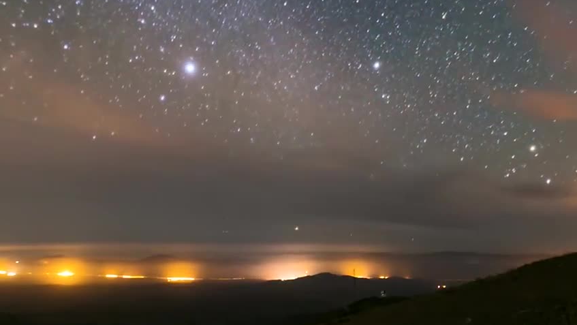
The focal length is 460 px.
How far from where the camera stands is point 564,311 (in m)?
13.7

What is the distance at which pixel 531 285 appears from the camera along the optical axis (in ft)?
65.1

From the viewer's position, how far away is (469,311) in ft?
59.5

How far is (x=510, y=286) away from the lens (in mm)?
21410

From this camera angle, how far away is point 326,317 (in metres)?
57.5

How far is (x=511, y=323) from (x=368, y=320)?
38.9 ft

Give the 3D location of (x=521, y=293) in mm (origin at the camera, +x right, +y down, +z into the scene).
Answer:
(9811, 5518, 18650)

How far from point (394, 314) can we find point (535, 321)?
11435 millimetres

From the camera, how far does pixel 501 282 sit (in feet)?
78.2

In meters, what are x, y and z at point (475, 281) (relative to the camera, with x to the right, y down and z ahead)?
(11.73, 7.44, 27.87)

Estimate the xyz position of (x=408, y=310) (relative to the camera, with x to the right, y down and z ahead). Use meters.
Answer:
(6.49, 8.00, 24.10)

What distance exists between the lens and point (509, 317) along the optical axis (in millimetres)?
14946

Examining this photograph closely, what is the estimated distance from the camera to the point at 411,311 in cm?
2310

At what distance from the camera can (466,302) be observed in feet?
66.6
